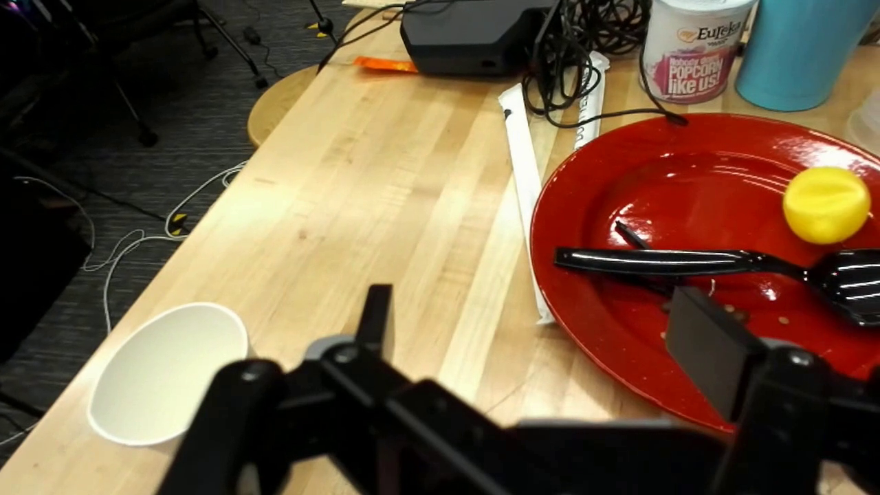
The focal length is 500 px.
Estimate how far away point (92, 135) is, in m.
2.812
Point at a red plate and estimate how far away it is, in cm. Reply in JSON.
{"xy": [598, 178], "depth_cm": 40.5}
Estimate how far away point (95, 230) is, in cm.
231.6
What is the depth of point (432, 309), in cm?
36.7
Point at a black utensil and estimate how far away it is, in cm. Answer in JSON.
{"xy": [688, 262], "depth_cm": 33.1}
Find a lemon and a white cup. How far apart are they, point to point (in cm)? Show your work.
Lemon: at (824, 205), depth ≈ 33.0 cm
White cup: at (168, 370), depth ≈ 26.5 cm
Offset in the image plane ≈ 40.5 cm
Depth offset = 33.0 - 26.5 = 6.5 cm
Total distance = sqrt(offset in the image plane^2 + depth offset^2) = sqrt(40.5^2 + 6.5^2) = 41.0 cm
